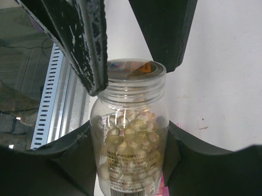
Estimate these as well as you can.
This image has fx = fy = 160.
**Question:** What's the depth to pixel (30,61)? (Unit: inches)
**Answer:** I'd estimate 58.0 in.

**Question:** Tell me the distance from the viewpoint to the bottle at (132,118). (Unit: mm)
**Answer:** Approximately 83 mm.

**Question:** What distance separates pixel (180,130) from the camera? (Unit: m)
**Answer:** It's about 0.104 m away.

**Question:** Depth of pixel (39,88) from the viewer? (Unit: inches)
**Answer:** It's 52.8 in away.

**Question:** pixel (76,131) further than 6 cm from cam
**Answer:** Yes.

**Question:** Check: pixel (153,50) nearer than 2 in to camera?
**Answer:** No.

